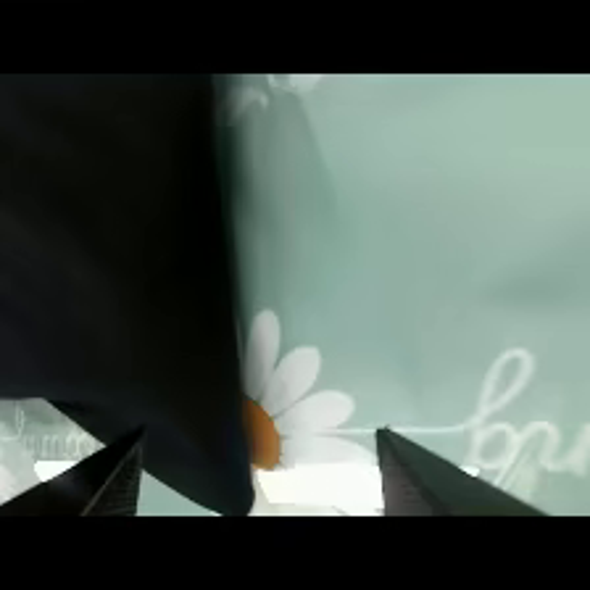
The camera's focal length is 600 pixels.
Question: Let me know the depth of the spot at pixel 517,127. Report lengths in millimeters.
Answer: 151 millimetres.

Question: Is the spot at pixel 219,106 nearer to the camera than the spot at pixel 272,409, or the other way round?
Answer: The spot at pixel 219,106.

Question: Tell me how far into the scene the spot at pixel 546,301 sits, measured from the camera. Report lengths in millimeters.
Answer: 160 millimetres.

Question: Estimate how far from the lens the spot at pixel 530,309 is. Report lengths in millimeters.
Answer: 163 millimetres.

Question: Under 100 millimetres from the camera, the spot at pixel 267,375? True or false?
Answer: False.

